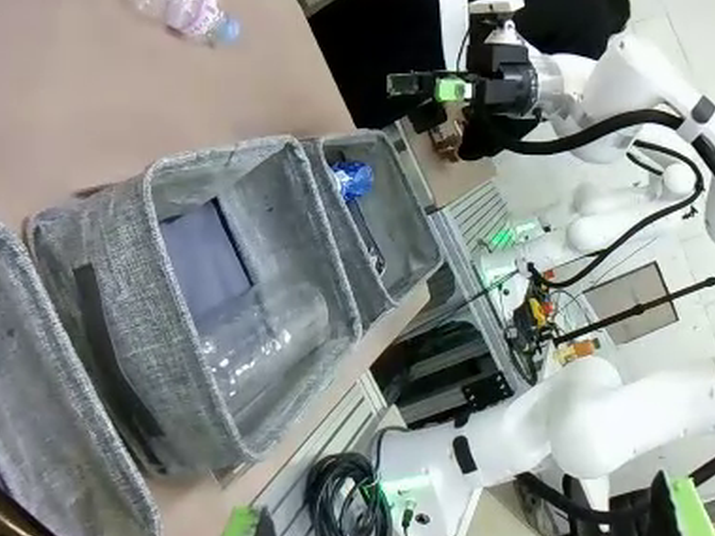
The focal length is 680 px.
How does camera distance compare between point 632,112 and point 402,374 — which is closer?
point 632,112

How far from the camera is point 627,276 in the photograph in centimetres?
261.9

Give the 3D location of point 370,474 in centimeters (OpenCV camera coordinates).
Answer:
(1.6, 30.0, 96.6)

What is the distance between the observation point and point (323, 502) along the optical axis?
865 millimetres

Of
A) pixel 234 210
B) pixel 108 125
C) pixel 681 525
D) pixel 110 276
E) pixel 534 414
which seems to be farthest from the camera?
pixel 534 414

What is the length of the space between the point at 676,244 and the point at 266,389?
317.2 centimetres

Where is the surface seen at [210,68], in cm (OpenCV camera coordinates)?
(-18.2, -24.3, 80.2)

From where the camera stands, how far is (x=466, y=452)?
0.96 meters

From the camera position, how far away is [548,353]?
7.360 ft

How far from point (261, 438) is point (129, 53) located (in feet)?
1.38

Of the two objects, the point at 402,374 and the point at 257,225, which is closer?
the point at 257,225

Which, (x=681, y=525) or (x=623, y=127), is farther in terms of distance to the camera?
(x=623, y=127)

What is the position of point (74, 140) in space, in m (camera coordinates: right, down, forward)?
(-0.245, -0.112, 0.550)

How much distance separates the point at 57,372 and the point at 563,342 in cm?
217.6

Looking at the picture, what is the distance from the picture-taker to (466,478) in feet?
3.19

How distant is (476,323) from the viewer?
6.526ft

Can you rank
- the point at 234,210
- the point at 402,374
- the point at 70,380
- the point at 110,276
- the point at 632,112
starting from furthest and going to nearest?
the point at 402,374 → the point at 632,112 → the point at 234,210 → the point at 110,276 → the point at 70,380

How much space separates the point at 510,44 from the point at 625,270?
2.11 meters

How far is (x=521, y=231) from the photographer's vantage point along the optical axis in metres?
2.49

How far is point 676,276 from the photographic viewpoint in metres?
3.28

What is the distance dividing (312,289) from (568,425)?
43.4cm

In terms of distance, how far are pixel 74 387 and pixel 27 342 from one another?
0.145 feet

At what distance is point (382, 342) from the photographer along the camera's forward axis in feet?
3.07
